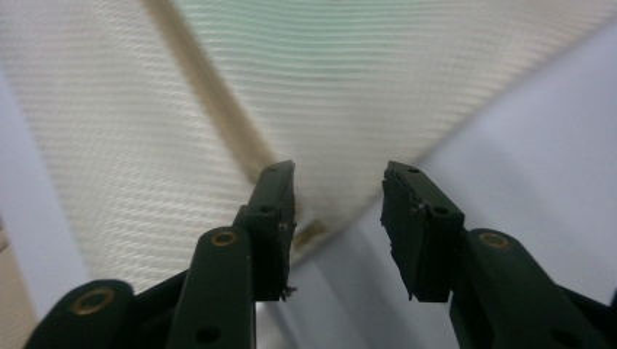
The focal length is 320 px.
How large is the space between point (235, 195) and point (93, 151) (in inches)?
2.86

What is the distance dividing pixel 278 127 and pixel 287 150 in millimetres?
12

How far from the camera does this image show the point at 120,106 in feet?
0.509

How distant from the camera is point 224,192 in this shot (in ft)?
0.464

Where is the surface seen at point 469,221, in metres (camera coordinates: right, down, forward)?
(0.069, 0.020, 0.134)

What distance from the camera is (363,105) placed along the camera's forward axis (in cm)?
14.9

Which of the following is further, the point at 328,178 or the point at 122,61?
the point at 122,61

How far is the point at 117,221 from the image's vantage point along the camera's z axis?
0.457 ft

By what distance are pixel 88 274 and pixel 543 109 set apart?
0.218m

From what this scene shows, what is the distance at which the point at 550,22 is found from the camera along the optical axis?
157mm

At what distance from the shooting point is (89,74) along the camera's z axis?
161mm

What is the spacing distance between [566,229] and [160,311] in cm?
15.4

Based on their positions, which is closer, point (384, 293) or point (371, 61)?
point (384, 293)

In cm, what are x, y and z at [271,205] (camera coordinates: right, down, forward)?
(-0.9, 0.8, 7.7)

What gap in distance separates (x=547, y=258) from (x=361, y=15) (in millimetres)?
141

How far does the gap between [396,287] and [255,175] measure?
76 mm

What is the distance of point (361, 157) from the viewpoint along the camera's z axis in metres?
0.143

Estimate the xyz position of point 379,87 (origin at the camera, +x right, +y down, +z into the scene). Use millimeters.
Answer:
(34, -41, 151)

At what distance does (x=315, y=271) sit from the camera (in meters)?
0.131

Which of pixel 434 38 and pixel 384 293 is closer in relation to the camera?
pixel 384 293

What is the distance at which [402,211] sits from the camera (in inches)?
3.46
